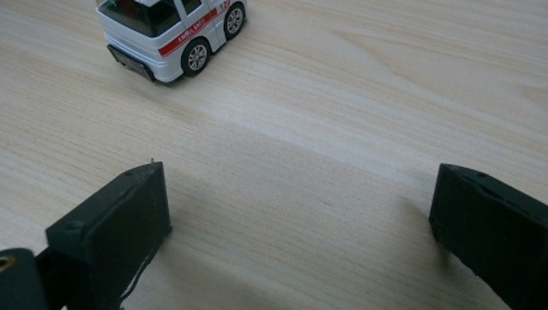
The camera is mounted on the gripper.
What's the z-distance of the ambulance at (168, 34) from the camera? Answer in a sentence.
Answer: The camera is separated from the ambulance at (168, 34) by 107 millimetres.
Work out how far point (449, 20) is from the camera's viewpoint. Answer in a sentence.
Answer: Seen from the camera, point (449, 20) lies at a depth of 146 millimetres.
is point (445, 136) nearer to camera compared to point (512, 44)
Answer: Yes
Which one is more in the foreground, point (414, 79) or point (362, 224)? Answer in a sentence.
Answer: Of point (414, 79) and point (362, 224), the lower depth value goes to point (362, 224).
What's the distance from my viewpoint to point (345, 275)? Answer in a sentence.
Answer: The photo places point (345, 275) at a depth of 89 millimetres.
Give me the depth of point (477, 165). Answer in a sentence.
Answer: Point (477, 165) lies at roughly 107 millimetres from the camera.
